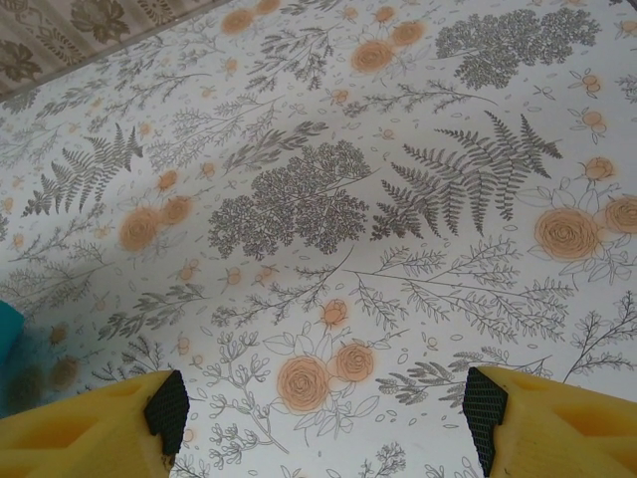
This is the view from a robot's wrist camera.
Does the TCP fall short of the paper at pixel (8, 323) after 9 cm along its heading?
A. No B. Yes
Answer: B
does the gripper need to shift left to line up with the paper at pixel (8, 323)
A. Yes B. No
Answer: A
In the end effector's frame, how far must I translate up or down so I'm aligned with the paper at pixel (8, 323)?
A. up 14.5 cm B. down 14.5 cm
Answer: B
